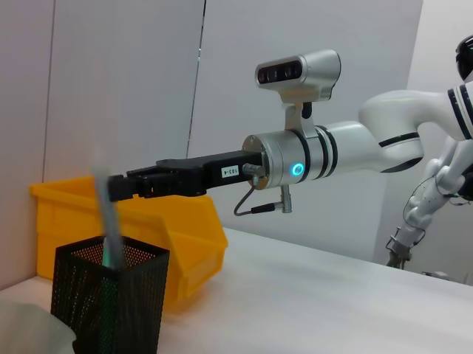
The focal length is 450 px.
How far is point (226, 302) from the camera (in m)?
0.579
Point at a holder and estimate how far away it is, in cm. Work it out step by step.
Location: (111, 303)
Endpoints: (51, 291), (164, 300)
Apparent span = √((164 - 51)² + (300 - 291)²) = 113 px
Actual span ≈ 9.7 cm
Depth = focal length × actual span / apparent span = 450 × 9.7 / 113 = 38.6 cm
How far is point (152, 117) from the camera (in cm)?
78.4
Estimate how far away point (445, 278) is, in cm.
208.1
